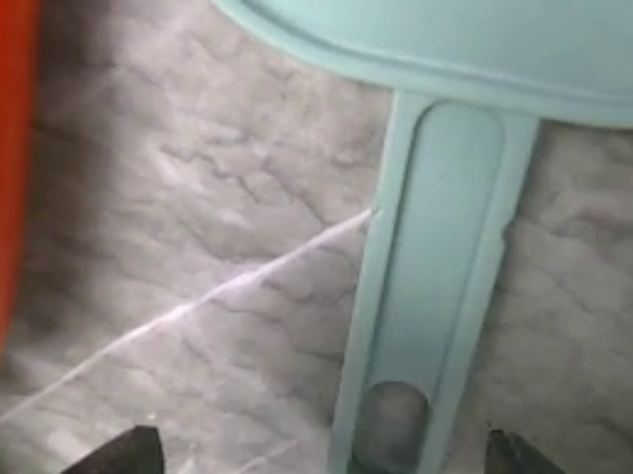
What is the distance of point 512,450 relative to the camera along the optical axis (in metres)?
0.127

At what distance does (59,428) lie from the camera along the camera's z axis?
0.611 feet

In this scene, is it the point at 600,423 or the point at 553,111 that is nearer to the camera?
the point at 553,111

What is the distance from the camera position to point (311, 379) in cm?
17.6

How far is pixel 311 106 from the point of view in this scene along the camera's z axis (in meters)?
0.157

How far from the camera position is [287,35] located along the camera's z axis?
0.500 ft

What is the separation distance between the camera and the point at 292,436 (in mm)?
181

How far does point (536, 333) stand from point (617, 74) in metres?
0.046

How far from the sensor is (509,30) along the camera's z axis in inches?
5.86

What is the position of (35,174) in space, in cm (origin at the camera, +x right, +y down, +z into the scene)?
(-4.8, -1.0, 16.7)

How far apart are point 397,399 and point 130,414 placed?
0.168 feet

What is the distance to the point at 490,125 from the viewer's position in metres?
0.153

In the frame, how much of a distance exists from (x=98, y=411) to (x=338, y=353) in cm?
4.9

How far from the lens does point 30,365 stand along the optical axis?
0.182 m

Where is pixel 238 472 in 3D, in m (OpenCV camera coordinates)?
(-0.015, 0.046, 0.185)

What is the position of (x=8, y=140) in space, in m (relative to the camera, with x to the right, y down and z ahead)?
(-0.044, -0.013, 0.140)

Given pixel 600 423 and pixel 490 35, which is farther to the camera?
pixel 600 423

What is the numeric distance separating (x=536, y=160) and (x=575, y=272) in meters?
0.021

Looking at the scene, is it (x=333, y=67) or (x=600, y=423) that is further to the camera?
(x=600, y=423)
